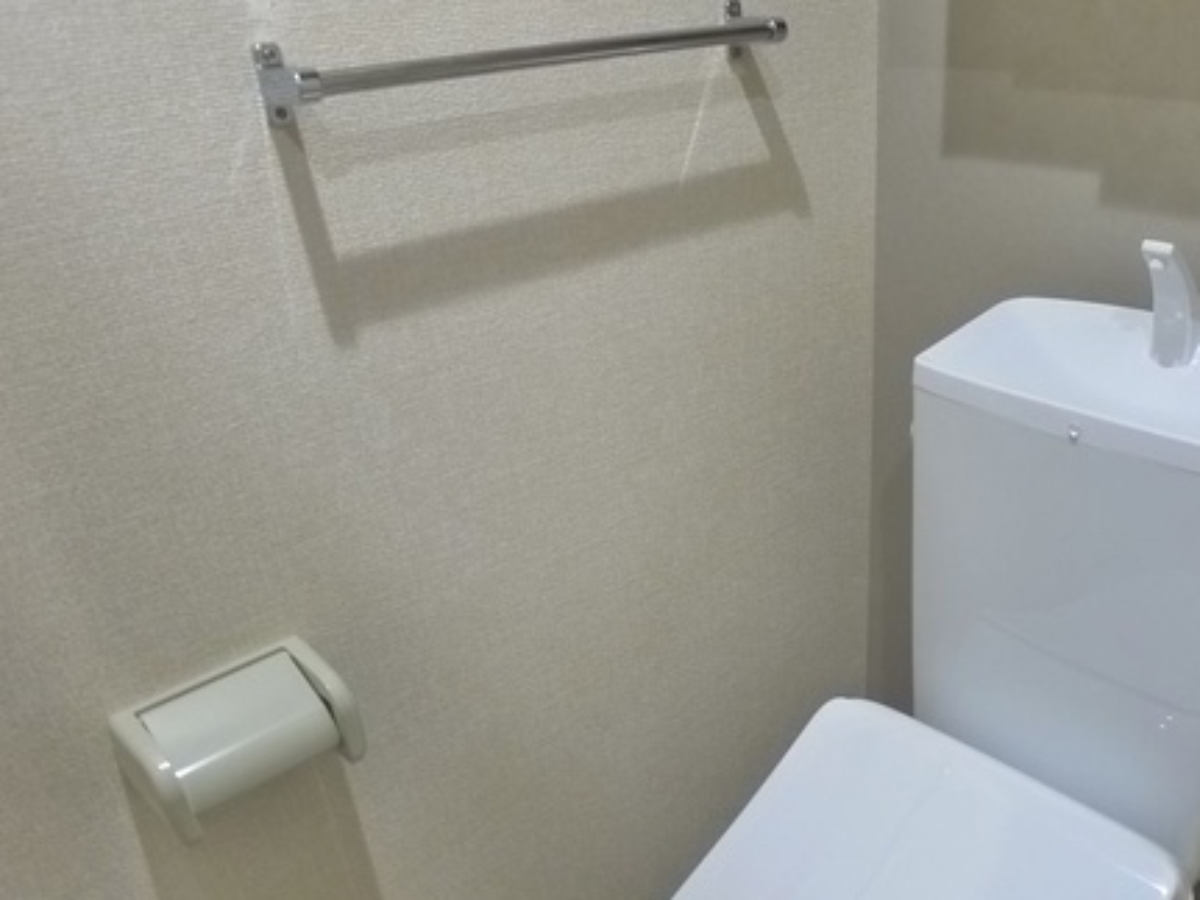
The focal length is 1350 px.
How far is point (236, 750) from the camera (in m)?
1.013
